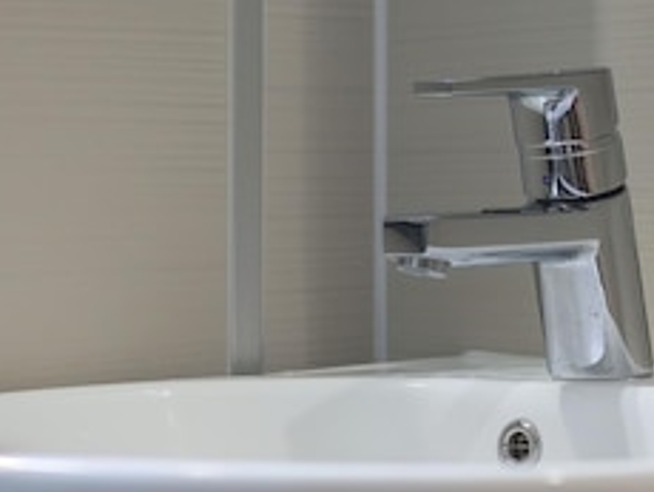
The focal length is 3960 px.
Input: I'd like the distance from the camera to the faucet lever handle at (555, 129).
Output: approximately 187 cm
